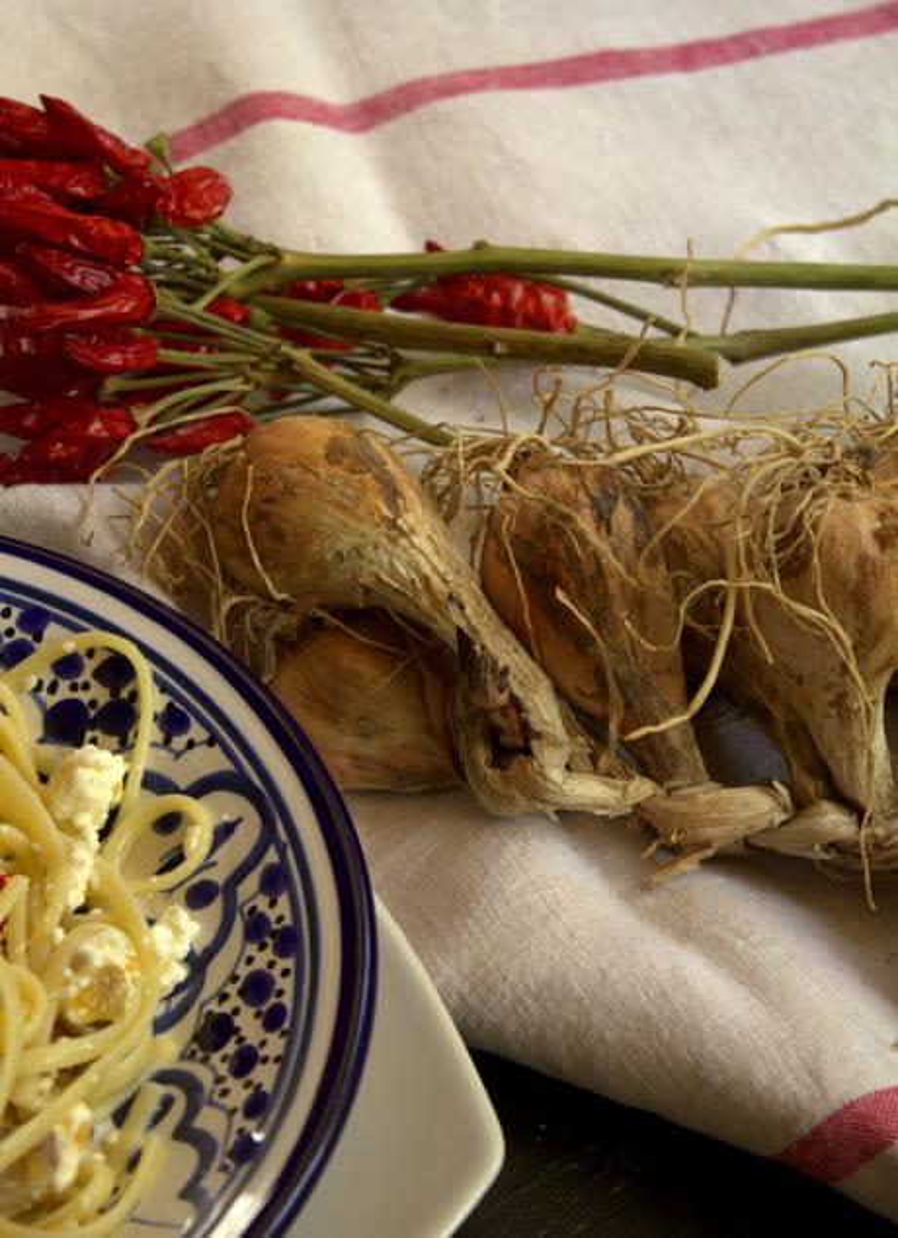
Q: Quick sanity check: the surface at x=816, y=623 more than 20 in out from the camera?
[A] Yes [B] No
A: B
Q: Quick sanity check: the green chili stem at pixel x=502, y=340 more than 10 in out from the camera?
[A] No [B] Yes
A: B
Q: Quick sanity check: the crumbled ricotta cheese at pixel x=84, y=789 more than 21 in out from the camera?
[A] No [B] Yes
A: A
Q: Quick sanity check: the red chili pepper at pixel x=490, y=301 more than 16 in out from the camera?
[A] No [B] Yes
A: B
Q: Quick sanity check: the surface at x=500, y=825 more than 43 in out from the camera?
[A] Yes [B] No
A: B
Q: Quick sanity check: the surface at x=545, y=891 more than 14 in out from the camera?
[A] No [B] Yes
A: B
